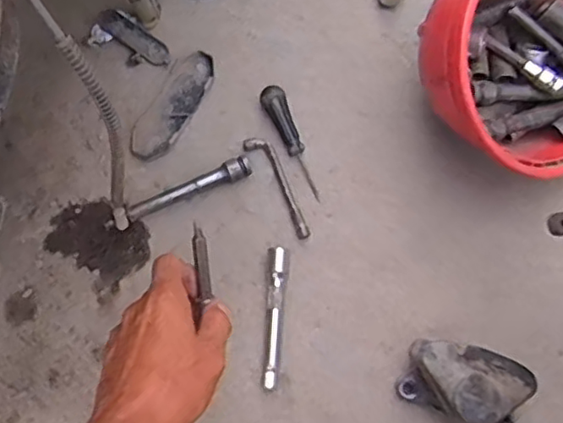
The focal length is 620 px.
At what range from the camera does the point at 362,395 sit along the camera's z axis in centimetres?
58.6

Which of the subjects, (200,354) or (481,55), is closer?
(200,354)

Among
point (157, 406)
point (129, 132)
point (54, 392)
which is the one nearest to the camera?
point (157, 406)

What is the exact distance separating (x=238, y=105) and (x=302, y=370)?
0.27m

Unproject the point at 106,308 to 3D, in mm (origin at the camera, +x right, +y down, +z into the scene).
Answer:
(-167, 91, 596)

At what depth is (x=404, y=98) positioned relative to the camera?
67.2 centimetres

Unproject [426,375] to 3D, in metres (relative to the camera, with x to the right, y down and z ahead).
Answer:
(0.118, 0.132, 0.544)

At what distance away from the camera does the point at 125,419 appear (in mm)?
366

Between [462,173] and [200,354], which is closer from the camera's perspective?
[200,354]

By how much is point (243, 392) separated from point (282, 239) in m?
0.14

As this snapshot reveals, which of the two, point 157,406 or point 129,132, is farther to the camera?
point 129,132

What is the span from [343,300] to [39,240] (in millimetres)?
304

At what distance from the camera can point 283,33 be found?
67.9 centimetres

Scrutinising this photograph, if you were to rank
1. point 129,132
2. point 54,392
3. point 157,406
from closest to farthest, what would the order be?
1. point 157,406
2. point 54,392
3. point 129,132

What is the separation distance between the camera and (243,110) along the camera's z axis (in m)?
0.65

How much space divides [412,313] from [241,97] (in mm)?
276

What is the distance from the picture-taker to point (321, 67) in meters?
0.68

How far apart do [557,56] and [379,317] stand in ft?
1.03

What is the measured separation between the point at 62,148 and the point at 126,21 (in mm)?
159

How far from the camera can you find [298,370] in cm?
58.7

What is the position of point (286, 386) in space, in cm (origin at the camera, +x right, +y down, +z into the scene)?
(0.3, 15.4, 58.2)

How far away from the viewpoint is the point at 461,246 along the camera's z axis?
2.055ft

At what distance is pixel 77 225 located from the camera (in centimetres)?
61.7
